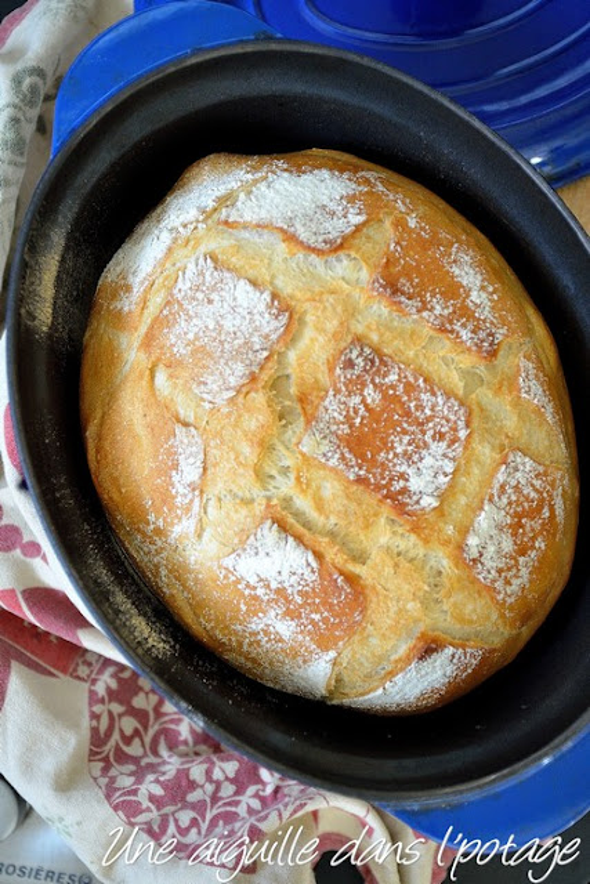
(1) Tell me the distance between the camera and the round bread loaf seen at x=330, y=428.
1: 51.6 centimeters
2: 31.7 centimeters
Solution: 1
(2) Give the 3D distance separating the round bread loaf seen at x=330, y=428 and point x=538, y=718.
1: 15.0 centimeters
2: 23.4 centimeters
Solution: 1
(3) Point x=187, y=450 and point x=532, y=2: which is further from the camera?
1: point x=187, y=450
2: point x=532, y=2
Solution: 2
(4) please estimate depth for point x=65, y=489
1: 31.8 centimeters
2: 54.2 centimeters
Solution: 2
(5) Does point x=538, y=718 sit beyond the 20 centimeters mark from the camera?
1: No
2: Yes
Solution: 2
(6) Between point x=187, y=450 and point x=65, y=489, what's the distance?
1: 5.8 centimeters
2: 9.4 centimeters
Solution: 1
